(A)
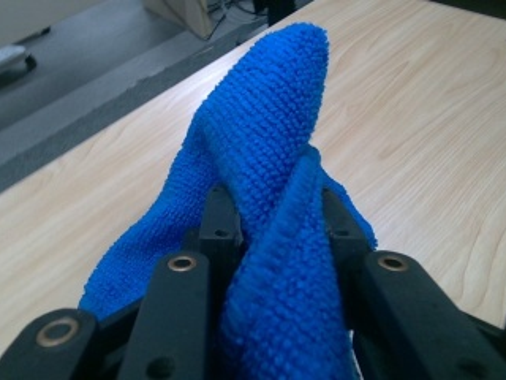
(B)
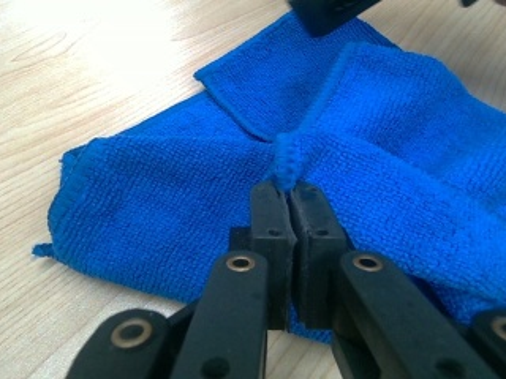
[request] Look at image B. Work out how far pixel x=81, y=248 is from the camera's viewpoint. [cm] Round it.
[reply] approx. 11 centimeters
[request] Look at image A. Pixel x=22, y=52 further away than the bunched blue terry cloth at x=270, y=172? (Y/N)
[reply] Y
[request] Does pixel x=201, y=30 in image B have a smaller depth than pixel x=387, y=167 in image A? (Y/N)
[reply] Y
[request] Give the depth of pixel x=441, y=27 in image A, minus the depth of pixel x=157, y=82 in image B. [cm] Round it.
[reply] 24 centimeters
